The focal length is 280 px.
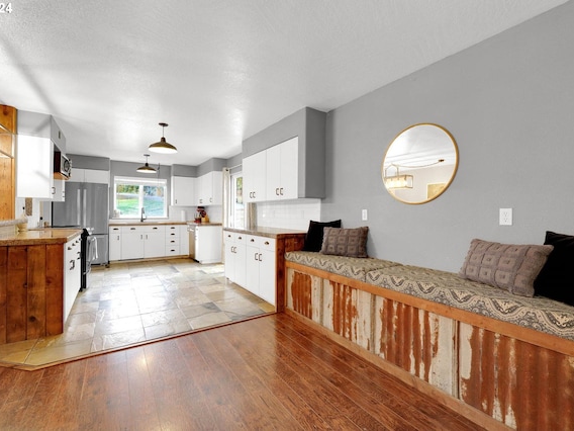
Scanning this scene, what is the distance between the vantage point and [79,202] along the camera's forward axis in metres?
6.02

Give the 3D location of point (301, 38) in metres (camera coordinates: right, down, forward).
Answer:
(0.12, -1.37, 2.19)

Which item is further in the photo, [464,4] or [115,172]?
[115,172]

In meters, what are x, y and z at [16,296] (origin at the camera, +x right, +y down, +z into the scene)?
(-2.48, 0.75, 2.62)

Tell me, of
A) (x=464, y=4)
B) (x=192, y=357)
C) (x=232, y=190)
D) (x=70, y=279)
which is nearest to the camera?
(x=464, y=4)

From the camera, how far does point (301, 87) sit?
303cm

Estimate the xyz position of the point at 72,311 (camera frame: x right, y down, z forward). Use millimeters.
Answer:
(-2562, 1141, 3409)

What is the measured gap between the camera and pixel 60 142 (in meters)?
4.62

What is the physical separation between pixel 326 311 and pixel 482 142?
2.00m

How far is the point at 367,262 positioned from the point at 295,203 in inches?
71.1

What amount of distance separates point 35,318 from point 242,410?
2.31 m

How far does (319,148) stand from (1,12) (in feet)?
9.72

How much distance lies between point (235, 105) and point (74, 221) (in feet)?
15.6

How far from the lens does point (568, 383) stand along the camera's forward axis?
4.42ft

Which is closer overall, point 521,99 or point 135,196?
point 521,99

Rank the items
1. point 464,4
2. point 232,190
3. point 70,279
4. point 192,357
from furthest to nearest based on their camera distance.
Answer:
point 232,190
point 70,279
point 192,357
point 464,4

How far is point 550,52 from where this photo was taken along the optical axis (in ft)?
6.04

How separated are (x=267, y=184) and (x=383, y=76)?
7.21ft

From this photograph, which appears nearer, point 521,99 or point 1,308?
point 521,99

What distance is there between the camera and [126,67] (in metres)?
2.65

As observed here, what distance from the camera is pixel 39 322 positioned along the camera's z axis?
8.89 feet

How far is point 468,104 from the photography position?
7.42ft

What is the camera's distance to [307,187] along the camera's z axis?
3.55m
